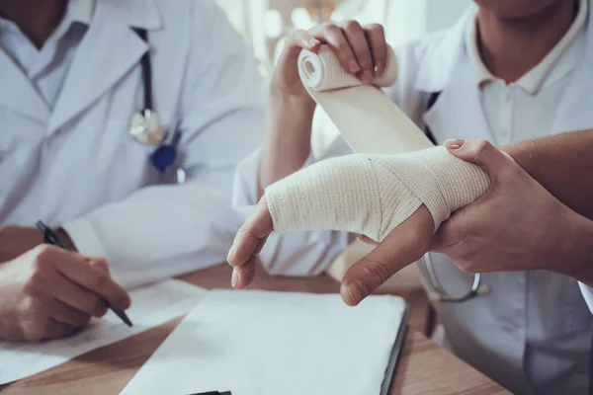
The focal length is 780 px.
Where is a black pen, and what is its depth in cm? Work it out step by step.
Pixel: (58, 243)
Endpoints: (38, 221), (130, 326)
Size in the image = √((130 - 38)² + (326 - 221)²) = 140 px
Actual size ≈ 14.5 cm
Distance from the camera = focal length · actual size / size in the image = 780 · 14.5 / 140 = 80.8 cm
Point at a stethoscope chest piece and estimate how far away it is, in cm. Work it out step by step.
Pixel: (147, 127)
Endpoints: (134, 113), (160, 144)
Size in the image = √((160 - 134)² + (144 - 113)²) = 40 px
Actual size ≈ 5.1 cm
Distance from the camera = focal length · actual size / size in the image = 780 · 5.1 / 40 = 99.4 cm
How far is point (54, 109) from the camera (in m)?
0.94
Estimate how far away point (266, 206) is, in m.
0.61
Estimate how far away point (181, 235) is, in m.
0.92
